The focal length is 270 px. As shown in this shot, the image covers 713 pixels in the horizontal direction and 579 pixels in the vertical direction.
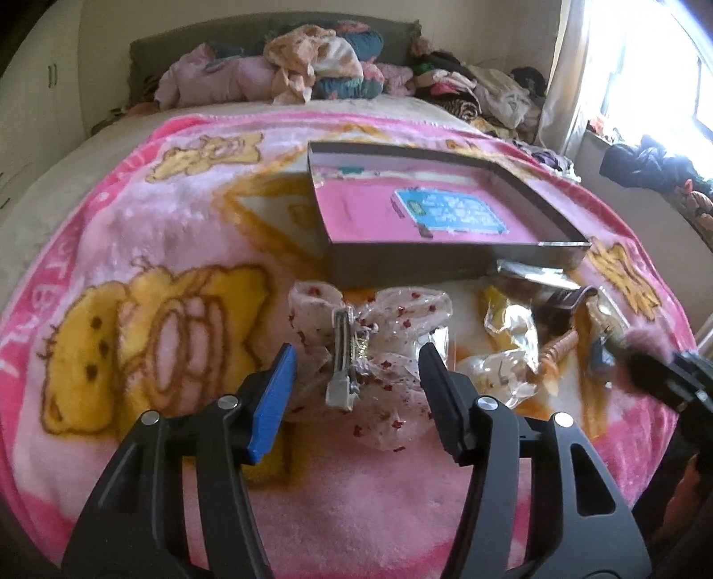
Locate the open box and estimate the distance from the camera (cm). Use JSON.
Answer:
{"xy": [446, 223], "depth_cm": 26.8}

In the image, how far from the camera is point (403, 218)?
0.267 meters

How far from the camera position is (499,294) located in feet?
0.587

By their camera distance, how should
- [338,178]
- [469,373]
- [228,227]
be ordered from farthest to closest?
[338,178] > [228,227] > [469,373]

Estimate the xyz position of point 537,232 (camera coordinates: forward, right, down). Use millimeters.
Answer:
(300, 240, -67)

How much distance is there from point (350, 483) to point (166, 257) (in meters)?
0.218

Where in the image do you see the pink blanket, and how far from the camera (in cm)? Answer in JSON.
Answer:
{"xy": [133, 250], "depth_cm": 19.7}

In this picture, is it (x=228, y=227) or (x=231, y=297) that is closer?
(x=231, y=297)

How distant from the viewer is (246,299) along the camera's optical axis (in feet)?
0.573

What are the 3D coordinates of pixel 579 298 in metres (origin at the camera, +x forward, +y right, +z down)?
(0.173, 0.188, 0.013)

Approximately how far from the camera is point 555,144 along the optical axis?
1.295 metres

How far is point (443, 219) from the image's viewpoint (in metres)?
0.273

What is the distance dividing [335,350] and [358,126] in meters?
0.537

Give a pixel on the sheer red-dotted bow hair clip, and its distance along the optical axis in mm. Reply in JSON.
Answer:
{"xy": [357, 348], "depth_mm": 120}

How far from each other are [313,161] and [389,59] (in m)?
1.783

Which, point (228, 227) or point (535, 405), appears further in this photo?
point (228, 227)

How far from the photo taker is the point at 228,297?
0.571 feet

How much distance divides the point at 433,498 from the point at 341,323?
0.336ft

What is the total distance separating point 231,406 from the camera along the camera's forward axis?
0.233 ft

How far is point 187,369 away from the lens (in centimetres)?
13.0
